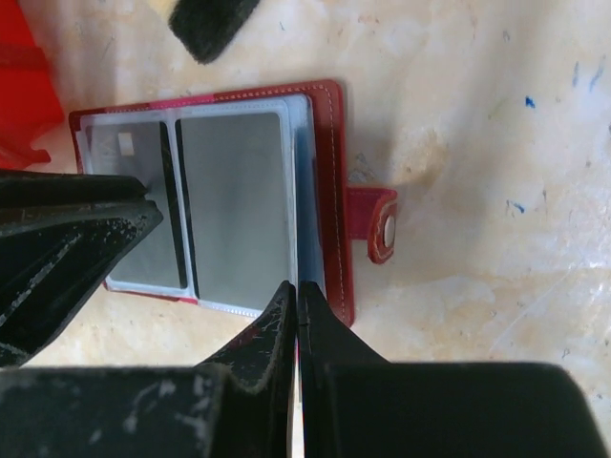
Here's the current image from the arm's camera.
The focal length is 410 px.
Find the depth of the point at [459, 307]. Round it. Answer in a sentence. It's roughly 16 cm from the lens.
Tell me the distance from the viewpoint to the point at [73, 138]. Round it. Tell me briefly. 23 cm.
How far away does the point at [147, 179] sit from the point where this was shot? Round it. Answer in a sentence. It's roughly 21 cm from the lens.
What's the spatial distance between the point at [190, 69] and the point at [399, 114]? Round it. Tell me briefly. Approximately 10 cm.
How far is the point at [347, 109] from where the picture was taken? Round it. Tell me briefly. 16 cm or so.
